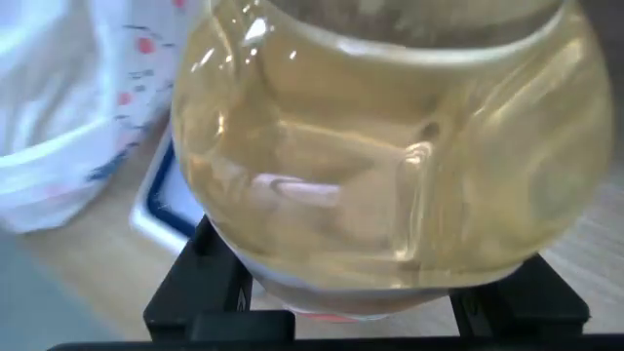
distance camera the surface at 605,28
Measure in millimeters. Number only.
234

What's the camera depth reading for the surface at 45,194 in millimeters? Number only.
268

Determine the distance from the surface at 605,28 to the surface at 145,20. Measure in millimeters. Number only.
341

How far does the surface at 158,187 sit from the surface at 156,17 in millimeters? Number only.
132

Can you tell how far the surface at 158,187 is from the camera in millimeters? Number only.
256

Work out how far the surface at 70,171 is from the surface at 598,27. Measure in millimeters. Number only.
425

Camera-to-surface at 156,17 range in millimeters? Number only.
241

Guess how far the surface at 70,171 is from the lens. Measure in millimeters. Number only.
262

